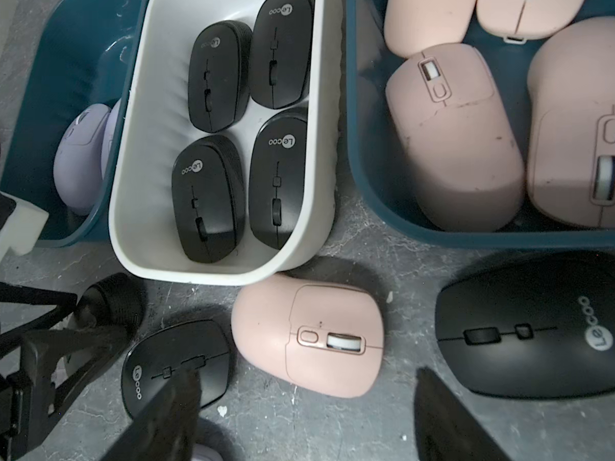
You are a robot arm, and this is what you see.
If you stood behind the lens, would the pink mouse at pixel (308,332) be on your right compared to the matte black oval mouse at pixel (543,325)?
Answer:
no
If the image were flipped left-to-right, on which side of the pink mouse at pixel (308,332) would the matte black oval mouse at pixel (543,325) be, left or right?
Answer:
left
